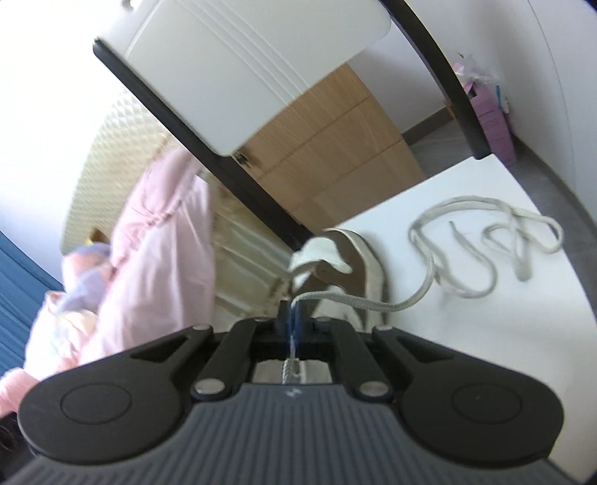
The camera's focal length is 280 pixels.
Operator: Which one's further back, the point at (115, 150) or the point at (502, 383)?
A) the point at (502, 383)
B) the point at (115, 150)
Robot: B
Operator: Which one's further back, the point at (256, 17) or the point at (201, 294)?
A) the point at (256, 17)
B) the point at (201, 294)
Robot: B
Operator: Which one's further back, the point at (455, 194) or the point at (274, 191)?
A) the point at (274, 191)
B) the point at (455, 194)
Robot: A
Operator: Along the viewing direction, how far away is the point at (460, 244)?
A) 23.6cm
B) 4.9cm
C) 10.7cm
Robot: A
